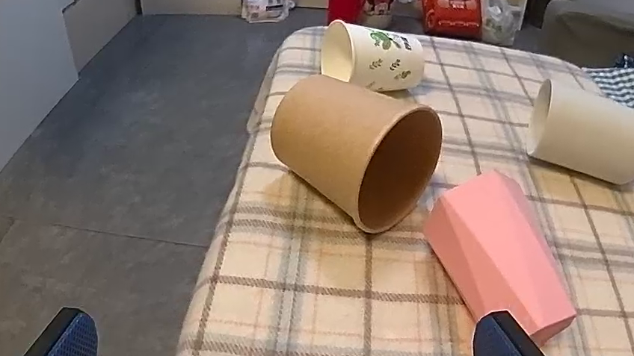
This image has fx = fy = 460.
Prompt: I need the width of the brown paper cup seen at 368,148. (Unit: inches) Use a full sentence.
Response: For the brown paper cup seen at 368,148, the width is 2.9 inches.

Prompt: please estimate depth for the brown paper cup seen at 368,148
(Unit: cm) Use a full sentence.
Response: In camera coordinates, the brown paper cup seen at 368,148 has a depth of 25.0 centimetres.

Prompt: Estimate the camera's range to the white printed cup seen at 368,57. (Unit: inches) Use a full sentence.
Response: In this image, the depth of the white printed cup seen at 368,57 is roughly 15.0 inches.

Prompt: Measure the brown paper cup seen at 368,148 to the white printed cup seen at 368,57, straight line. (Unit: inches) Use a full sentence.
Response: From the brown paper cup seen at 368,148 to the white printed cup seen at 368,57 it is 6.4 inches.

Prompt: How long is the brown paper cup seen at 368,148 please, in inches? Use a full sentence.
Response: The longest side of the brown paper cup seen at 368,148 is approximately 4.6 inches.

